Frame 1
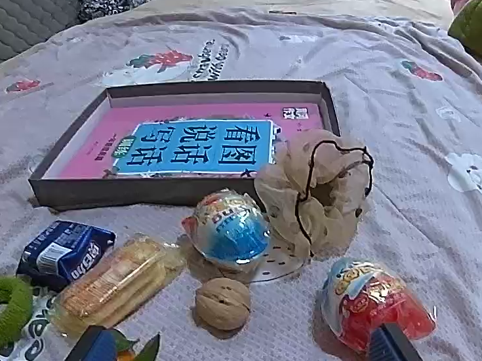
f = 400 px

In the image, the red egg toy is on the right.
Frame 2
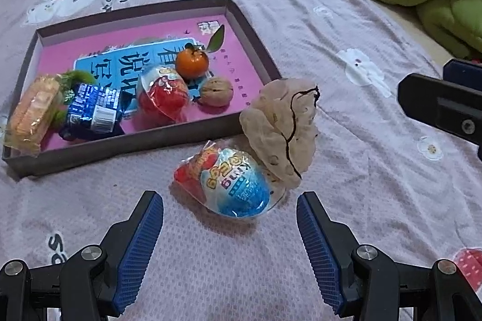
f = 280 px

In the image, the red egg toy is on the left.
